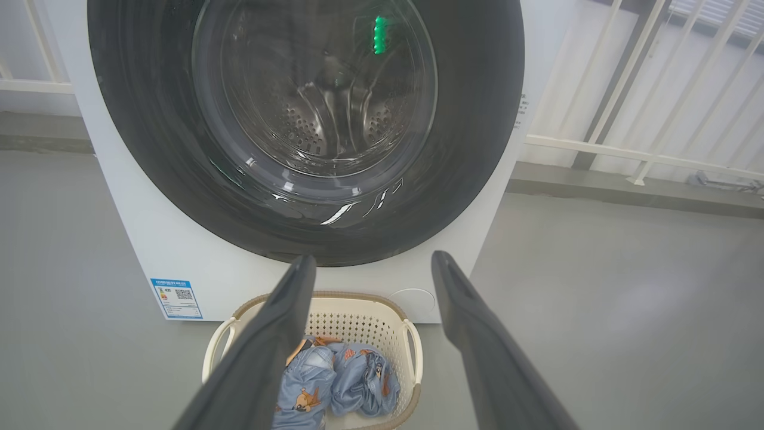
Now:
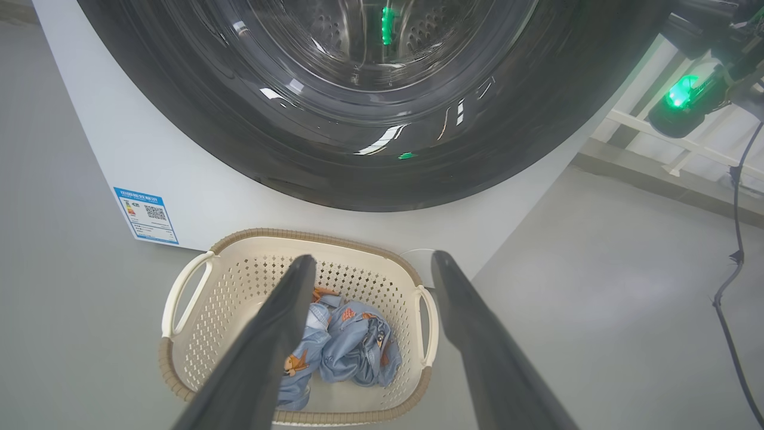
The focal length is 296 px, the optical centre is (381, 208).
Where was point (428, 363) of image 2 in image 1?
[417, 381]
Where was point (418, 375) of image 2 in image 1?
[411, 392]
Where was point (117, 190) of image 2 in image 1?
[153, 280]
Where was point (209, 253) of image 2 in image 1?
[231, 319]
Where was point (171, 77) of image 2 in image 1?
[198, 193]
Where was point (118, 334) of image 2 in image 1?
[160, 401]
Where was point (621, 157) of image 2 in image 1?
[586, 178]
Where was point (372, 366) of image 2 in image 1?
[376, 396]
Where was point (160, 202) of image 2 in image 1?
[188, 285]
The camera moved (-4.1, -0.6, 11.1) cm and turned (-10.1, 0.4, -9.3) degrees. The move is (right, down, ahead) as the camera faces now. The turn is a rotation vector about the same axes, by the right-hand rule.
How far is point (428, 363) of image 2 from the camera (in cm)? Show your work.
Same point in image 1: (417, 381)
Lens distortion: small
Without the rotation = (417, 381) rotated by (10.1, -0.4, 9.3) degrees = (390, 320)
Shift in y = 320 - 363 = -43 px
Pixels from centre = 320 - 208 = 112 px
Depth = (focal length · move down - pixels from centre · move ahead) / shift = (296 · (-0.6) - 112 · 11.1) / (-43) = (-177.6 - 1243.2) / (-43) = -1420.8 / (-43) = 33.0 cm
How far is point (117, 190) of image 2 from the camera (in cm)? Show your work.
Same point in image 1: (153, 280)
Lens distortion: too large to triangulate
Depth by eye ≈ 39.5 cm
